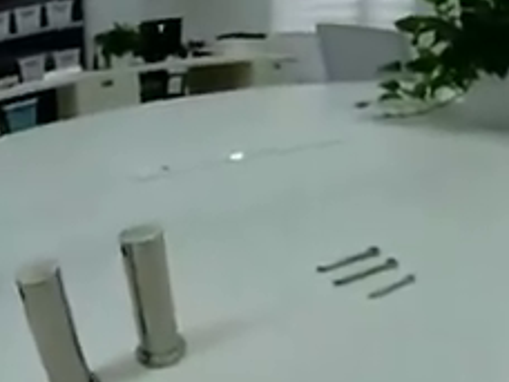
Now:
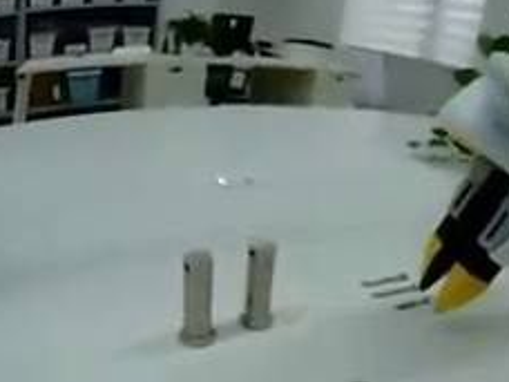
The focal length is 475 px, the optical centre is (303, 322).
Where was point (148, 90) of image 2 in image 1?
[81, 108]
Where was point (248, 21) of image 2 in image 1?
[176, 23]
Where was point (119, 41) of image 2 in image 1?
[50, 66]
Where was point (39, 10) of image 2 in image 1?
out of view
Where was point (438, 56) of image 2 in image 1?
[375, 24]
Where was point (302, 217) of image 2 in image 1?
[231, 199]
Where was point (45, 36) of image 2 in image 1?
out of view
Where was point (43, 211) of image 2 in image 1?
out of view
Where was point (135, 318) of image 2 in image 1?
out of view
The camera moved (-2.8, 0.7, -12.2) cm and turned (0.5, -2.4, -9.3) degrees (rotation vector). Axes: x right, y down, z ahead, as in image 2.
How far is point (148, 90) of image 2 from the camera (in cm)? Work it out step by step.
In image 1: (81, 108)
Lens distortion: too large to triangulate
Depth by eye ≈ 254.9 cm
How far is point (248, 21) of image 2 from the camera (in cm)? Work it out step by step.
In image 1: (176, 23)
Lens distortion: too large to triangulate
Depth by eye ≈ 328.9 cm
